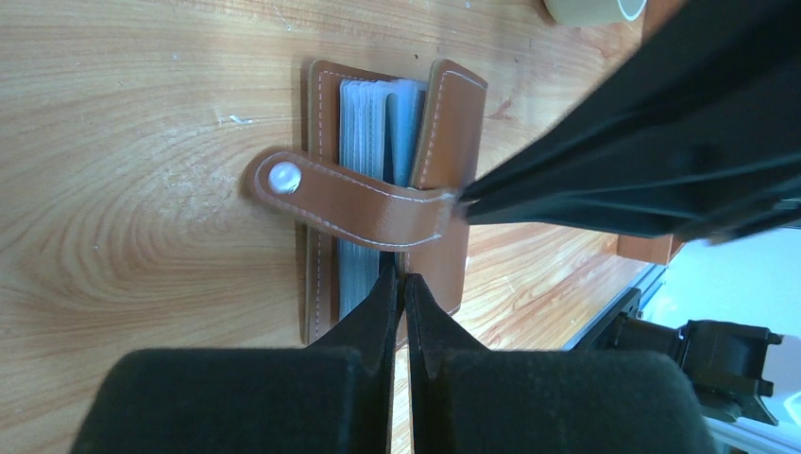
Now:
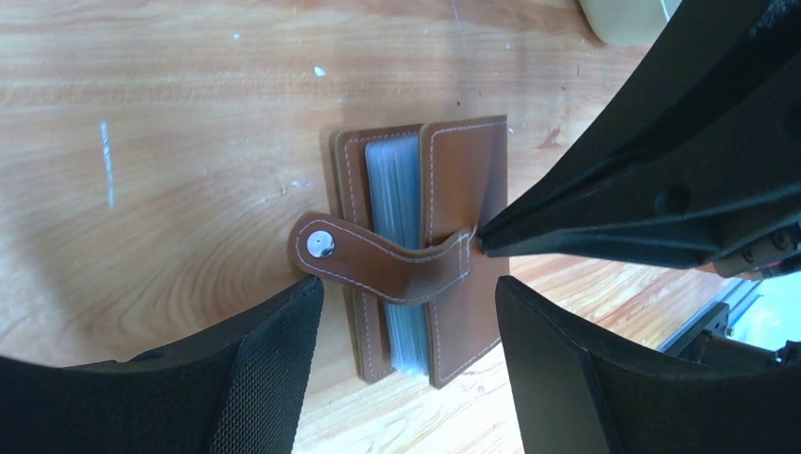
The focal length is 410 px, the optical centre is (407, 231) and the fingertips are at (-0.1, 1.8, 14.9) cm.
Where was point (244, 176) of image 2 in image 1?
[169, 100]
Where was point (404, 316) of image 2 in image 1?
[359, 276]
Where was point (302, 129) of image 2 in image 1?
[244, 54]
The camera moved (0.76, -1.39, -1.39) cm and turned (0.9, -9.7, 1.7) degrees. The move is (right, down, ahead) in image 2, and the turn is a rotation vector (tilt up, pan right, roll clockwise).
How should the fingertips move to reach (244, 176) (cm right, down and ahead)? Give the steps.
Same point in image 1: (169, 100)
Lens distortion: small
With the camera's turn undone = (169, 100) rotated by (-0.9, 9.7, -1.7) degrees = (252, 122)
Parallax in y = 122 - 176 = -54 px
Pixels from centre = 122 - 231 = -109 px
Depth = (focal length * move down - pixels from centre * move ahead) / parallax = (410 * (-1.39) - (-109) * (-1.39)) / (-54) = (-569.9 - 151.51) / (-54) = -721.41 / (-54) = 13.4 cm
Right of the camera = (x - centre x) * depth / focal length = (244 - 407) * 13.4 / 410 = -5.3 cm
Down from the camera = (y - centre y) * depth / focal length = (176 - 231) * 13.4 / 410 = -1.8 cm
Offset = (right, down, depth) - fingertips = (-5.3, -1.8, 13.4) - (-0.1, 1.8, 14.9) = (-5.2, -3.6, -1.5) cm
Would the fingertips close on that exact spot? no
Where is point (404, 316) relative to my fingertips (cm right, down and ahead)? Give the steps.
Same point in image 1: (359, 276)
Lens distortion: small
With the camera's turn undone = (359, 276) rotated by (-0.9, 9.7, -1.7) degrees = (430, 283)
Parallax in y = 283 - 316 = -33 px
Pixels from centre = 283 - 231 = 52 px
Depth = (focal length * move down - pixels from centre * move ahead) / parallax = (410 * (-1.39) - 52 * (-1.39)) / (-33) = (-569.9 - (-72.28)) / (-33) = -497.62 / (-33) = 15.1 cm
Right of the camera = (x - centre x) * depth / focal length = (404 - 407) * 15.1 / 410 = -0.1 cm
Down from the camera = (y - centre y) * depth / focal length = (316 - 231) * 15.1 / 410 = 3.1 cm
Offset = (right, down, depth) - fingertips = (-0.1, 3.1, 15.1) - (-0.1, 1.8, 14.9) = (0.0, 1.3, 0.2) cm
Would the fingertips close on that exact spot? yes
